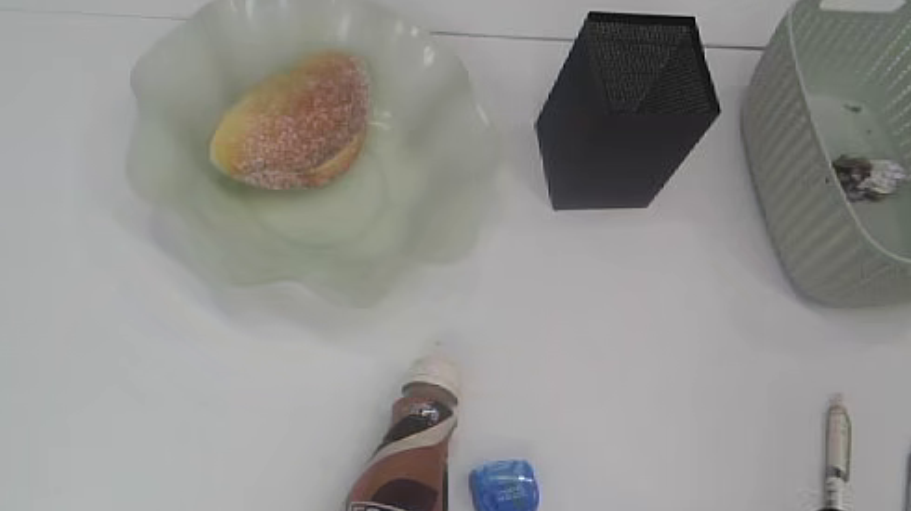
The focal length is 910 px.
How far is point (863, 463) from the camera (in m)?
0.600
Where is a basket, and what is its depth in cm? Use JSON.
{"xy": [897, 82], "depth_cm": 69.1}
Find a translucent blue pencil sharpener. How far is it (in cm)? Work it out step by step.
Pixel: (502, 485)
Edge pixels: (475, 503), (538, 487)
Span in the image = √((538 - 475)² + (503 - 487)²) = 65 px
Physical span ≈ 3.7 cm
Distance = focal length · physical span / span in the image = 910 · 3.7 / 65 = 51.8 cm
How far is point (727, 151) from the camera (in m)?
0.672
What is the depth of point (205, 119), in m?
0.562
